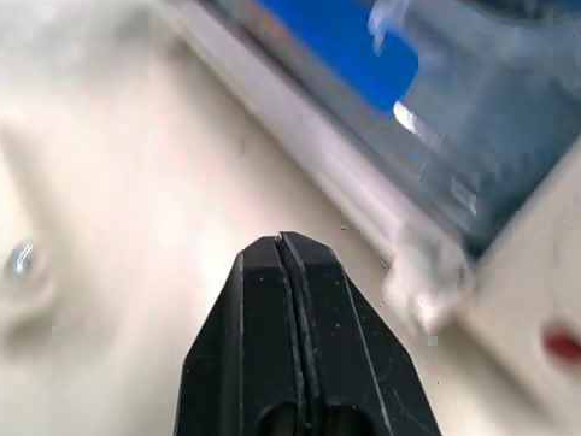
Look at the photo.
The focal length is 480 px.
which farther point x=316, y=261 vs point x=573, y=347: Point x=573, y=347.
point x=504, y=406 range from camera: 17 centimetres.
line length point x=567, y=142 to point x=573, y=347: 6 centimetres.
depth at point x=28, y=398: 14 centimetres.
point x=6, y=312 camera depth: 15 centimetres.
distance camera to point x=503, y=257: 15 centimetres.
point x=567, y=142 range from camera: 14 centimetres.
